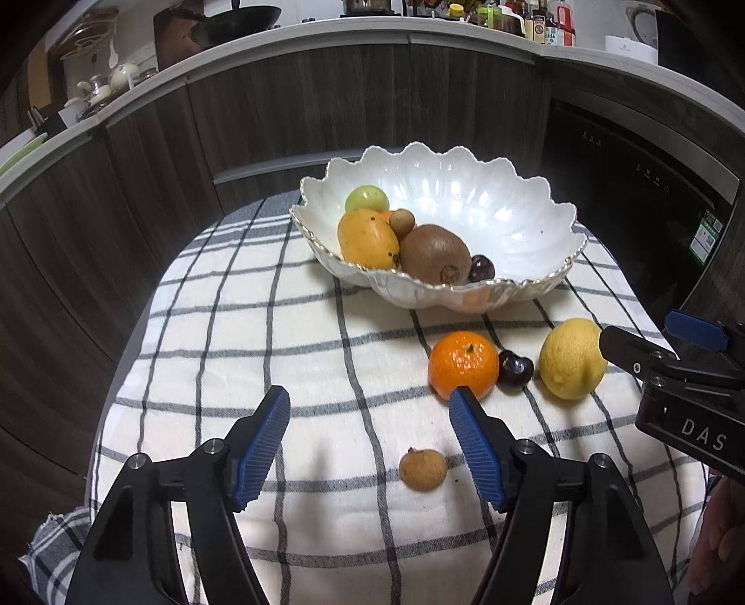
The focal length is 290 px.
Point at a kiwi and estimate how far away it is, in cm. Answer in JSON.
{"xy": [436, 257], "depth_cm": 20.8}
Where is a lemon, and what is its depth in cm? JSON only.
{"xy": [572, 366], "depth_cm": 14.7}
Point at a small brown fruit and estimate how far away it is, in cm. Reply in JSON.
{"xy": [423, 469], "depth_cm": 13.6}
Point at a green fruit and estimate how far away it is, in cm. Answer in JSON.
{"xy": [368, 196], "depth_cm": 27.7}
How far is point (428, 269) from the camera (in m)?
0.210
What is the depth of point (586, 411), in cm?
16.3
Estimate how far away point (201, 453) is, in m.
0.067
